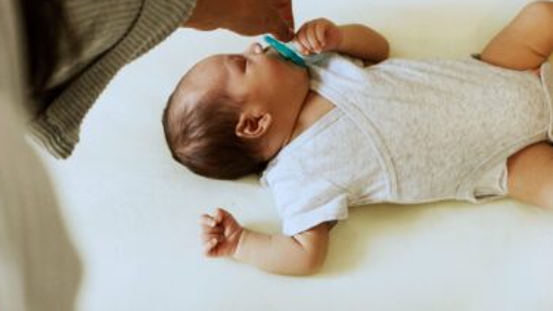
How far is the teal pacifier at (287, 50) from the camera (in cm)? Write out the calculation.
Opposite edges: (262, 37), (306, 65)
Actual size: about 6.7 cm
Size in pixels = sqrt((306 - 262)^2 + (65 - 37)^2) = 52 px
Focal length: about 840 px
Distance = focal length * actual size / size in pixels = 840 * 6.7 / 52 = 108.2 cm
